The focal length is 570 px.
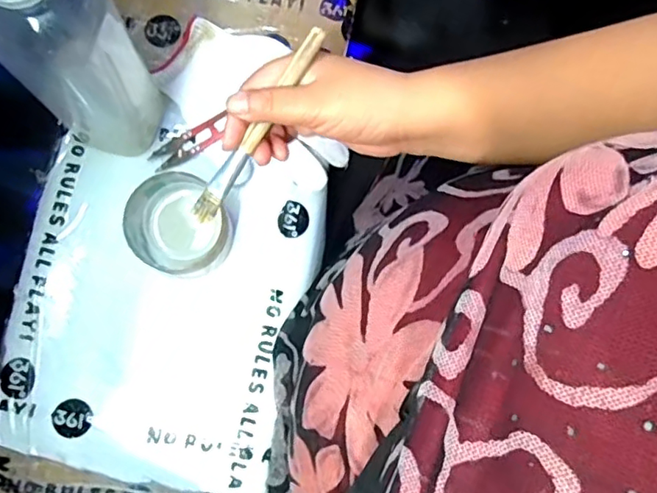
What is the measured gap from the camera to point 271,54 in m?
0.539

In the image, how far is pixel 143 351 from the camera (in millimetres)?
496

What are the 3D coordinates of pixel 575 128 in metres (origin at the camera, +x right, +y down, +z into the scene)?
(0.153, -0.073, 0.355)

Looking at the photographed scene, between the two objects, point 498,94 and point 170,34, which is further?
point 170,34

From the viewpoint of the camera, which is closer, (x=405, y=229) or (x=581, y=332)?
(x=581, y=332)

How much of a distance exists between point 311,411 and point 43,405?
26.5 cm

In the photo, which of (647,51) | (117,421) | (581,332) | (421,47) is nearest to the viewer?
(581,332)

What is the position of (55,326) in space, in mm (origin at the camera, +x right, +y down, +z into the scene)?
(-236, 69, 495)

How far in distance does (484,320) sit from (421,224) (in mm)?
131

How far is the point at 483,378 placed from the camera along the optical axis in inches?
9.17

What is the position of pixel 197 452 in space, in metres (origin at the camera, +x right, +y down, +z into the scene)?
(-0.112, 0.175, 0.488)

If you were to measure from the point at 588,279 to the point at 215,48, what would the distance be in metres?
0.435

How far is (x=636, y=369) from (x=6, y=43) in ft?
1.239

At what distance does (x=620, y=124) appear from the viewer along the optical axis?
34.7 centimetres

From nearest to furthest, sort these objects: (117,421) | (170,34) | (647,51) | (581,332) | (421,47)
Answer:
(581,332) → (647,51) → (117,421) → (170,34) → (421,47)

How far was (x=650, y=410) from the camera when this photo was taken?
0.190 meters

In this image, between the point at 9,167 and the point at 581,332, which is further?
the point at 9,167

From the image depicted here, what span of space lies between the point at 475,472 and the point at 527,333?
2.20 inches

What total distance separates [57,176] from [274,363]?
0.259 metres

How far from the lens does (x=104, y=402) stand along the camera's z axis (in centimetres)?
48.7

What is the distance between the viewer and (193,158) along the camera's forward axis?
52.1 centimetres

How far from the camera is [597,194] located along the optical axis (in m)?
0.235

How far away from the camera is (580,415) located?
0.201 meters
